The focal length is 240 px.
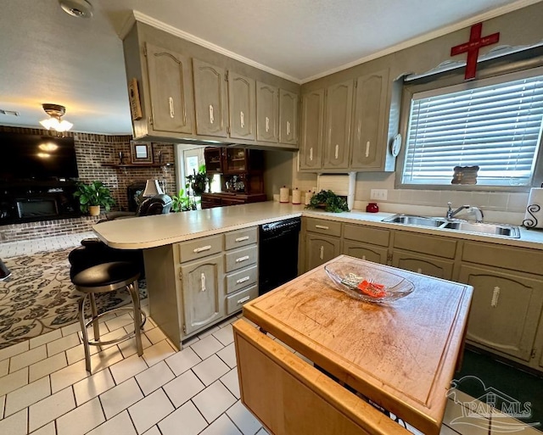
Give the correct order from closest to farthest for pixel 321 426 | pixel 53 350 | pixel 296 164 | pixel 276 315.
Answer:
pixel 321 426, pixel 276 315, pixel 53 350, pixel 296 164

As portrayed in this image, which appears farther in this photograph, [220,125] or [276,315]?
[220,125]

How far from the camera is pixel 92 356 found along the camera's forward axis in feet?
5.89

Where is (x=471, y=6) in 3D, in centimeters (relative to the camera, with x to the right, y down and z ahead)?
(138, -146, 167)

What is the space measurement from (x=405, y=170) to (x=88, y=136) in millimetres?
6929

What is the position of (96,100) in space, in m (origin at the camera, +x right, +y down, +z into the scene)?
(-2.56, -1.71, 3.53)

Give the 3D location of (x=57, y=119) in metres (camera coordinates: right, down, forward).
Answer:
(-3.36, -1.55, 3.79)

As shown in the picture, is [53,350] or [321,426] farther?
[53,350]

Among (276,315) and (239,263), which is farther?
(239,263)

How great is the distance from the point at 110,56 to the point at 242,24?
1.36m

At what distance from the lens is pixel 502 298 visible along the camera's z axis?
1.66 meters

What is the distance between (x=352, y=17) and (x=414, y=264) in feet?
6.44

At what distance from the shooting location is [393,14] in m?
1.75

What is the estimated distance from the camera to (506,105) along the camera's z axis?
6.57ft

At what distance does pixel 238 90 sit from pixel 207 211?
1.30 meters

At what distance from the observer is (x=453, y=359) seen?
684 millimetres

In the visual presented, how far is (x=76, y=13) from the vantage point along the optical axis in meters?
1.59

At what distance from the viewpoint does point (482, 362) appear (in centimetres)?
175

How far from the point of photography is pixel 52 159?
5289mm

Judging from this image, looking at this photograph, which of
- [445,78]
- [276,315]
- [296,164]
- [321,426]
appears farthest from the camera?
[296,164]

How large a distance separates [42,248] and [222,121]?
15.3ft

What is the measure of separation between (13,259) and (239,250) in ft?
14.0

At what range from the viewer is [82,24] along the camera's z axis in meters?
1.77
